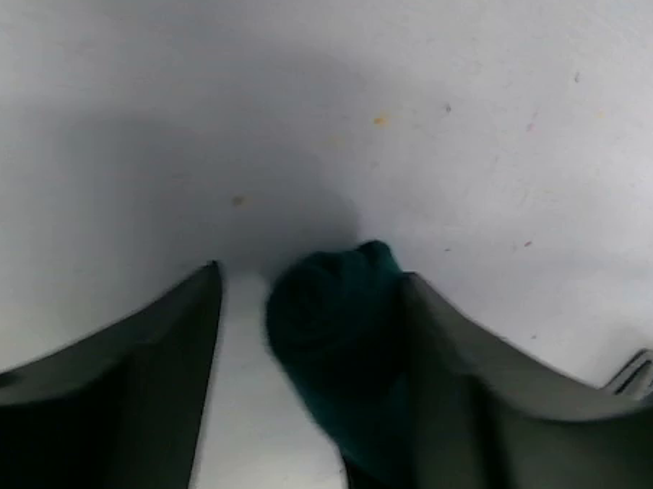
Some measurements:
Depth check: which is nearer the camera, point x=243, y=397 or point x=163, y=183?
Point x=163, y=183 is closest.
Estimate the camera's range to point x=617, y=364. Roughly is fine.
Roughly 33 centimeters.
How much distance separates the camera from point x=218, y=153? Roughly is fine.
14 centimeters, roughly.
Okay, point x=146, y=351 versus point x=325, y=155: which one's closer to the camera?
Looks like point x=146, y=351.
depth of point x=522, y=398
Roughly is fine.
I'd say 7 centimeters.
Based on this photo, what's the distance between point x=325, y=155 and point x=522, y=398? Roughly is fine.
I get 9 centimeters.
